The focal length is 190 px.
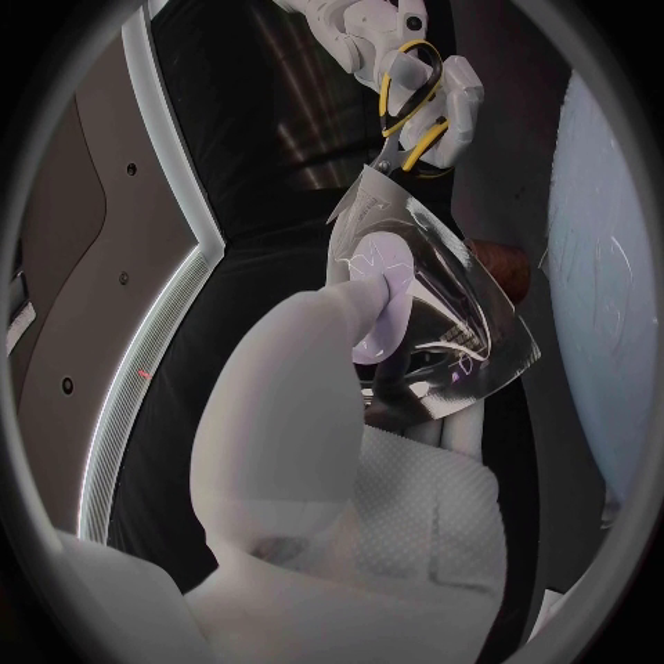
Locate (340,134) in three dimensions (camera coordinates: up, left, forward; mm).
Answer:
(841, -39, 791)

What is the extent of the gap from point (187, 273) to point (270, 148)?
939 millimetres

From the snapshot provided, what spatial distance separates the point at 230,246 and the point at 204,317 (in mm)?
653

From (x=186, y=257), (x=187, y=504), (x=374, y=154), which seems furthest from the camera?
(x=186, y=257)

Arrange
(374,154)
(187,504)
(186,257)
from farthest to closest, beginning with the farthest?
(186,257) → (374,154) → (187,504)

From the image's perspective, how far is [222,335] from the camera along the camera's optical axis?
955 millimetres

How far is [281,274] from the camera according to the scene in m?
1.06

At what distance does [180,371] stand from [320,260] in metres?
0.98

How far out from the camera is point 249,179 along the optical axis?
105.3cm

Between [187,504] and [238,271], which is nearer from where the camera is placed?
[187,504]

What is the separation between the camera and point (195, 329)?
105.3cm

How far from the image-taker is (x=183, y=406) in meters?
0.77

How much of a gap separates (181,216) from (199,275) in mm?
406

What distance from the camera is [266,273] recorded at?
1118mm

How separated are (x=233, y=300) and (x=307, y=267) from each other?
1.665 feet

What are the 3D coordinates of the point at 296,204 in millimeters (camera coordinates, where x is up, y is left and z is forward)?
(677, 243, 1118)

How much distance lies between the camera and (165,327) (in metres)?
1.03

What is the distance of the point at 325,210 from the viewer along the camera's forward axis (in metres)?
1.10

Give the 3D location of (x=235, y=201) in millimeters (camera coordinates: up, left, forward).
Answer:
(793, 736, 1179)

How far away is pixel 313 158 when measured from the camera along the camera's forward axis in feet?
2.98

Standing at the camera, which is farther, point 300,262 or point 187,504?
point 300,262

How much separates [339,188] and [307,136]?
1.023 feet
